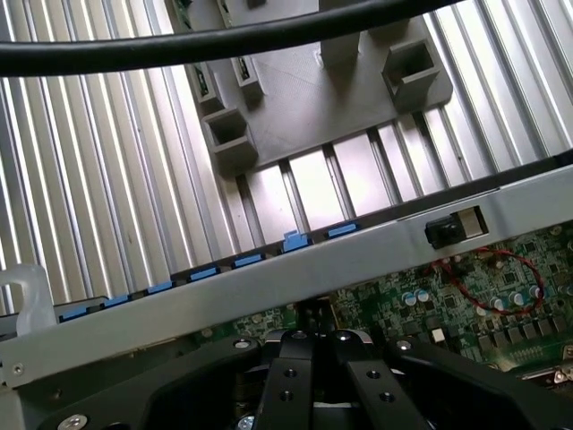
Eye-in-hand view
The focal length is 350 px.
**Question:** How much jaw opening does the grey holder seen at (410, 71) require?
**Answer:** Maybe 41 mm.

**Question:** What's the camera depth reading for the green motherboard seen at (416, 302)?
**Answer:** Depth: 258 mm.

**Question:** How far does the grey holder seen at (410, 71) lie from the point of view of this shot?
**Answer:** Estimated at 277 mm.

